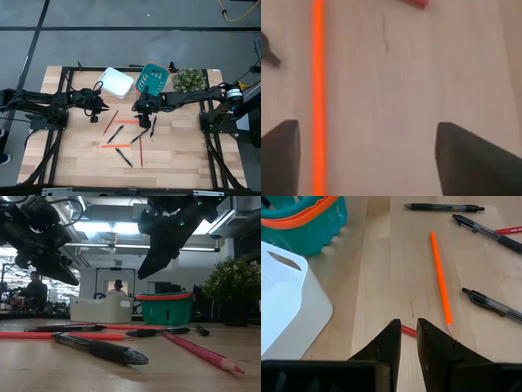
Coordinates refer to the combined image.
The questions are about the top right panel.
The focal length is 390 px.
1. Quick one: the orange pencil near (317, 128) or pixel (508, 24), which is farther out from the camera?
pixel (508, 24)
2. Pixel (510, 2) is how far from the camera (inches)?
10.3 inches
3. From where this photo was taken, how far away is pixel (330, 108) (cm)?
22.4 centimeters
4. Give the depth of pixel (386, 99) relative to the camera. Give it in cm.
23.1 centimeters
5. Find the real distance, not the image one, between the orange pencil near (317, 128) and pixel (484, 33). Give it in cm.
12.0 centimeters
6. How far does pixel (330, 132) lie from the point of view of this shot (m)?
0.220 meters
